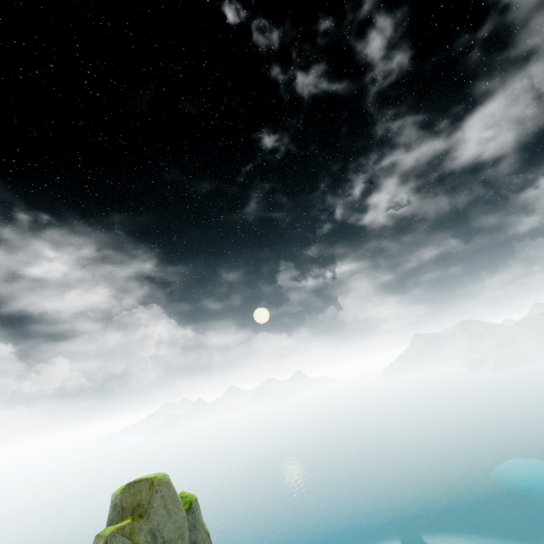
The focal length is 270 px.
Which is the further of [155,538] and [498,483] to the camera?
[498,483]

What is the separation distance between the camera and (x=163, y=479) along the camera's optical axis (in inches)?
446

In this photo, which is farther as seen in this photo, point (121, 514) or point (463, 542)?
point (463, 542)

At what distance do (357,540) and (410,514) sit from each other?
20719 mm

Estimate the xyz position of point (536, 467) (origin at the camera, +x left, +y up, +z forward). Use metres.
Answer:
(-68.44, -50.65, 70.31)

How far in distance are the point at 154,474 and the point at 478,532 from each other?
9086 centimetres

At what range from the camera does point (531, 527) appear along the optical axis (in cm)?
6053

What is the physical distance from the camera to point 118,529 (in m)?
9.28

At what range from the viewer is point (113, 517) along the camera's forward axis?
10289 millimetres

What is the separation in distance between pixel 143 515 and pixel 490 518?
98.7 m

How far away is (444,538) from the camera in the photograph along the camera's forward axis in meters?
65.8

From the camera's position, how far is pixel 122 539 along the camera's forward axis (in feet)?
29.8

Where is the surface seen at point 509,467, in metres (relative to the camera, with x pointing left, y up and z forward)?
(-64.69, -53.35, 74.06)

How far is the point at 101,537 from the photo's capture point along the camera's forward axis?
9.30 metres

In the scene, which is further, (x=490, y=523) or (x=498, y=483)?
(x=498, y=483)

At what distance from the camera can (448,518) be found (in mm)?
70875

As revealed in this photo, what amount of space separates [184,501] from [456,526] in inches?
3595

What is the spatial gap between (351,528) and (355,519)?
492cm

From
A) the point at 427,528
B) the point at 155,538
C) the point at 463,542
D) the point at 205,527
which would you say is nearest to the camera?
the point at 155,538

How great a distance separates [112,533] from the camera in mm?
9195

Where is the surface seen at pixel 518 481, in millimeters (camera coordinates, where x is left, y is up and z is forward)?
(-62593, -53296, 69188)

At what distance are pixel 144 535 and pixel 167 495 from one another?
1466 mm

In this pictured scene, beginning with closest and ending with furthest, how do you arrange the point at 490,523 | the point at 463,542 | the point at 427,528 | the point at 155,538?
the point at 155,538 → the point at 463,542 → the point at 490,523 → the point at 427,528
